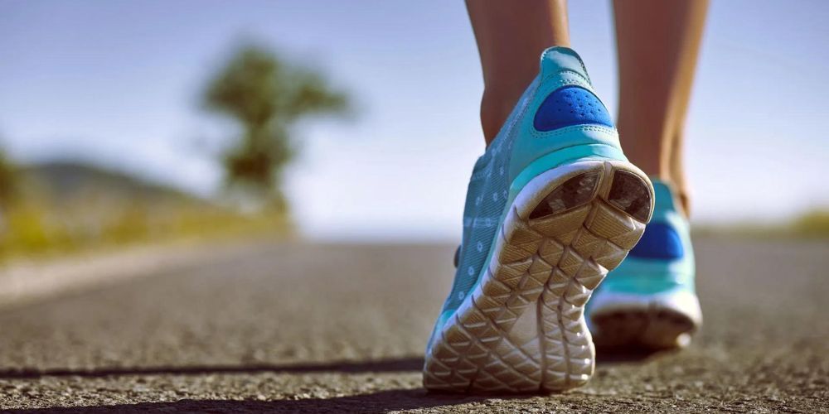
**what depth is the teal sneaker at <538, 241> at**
24.6 inches

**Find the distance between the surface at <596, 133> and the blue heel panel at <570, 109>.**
0.9 inches

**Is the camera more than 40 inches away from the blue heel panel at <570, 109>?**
no

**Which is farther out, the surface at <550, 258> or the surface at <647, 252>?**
the surface at <647, 252>

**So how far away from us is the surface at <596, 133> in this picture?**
24.4 inches

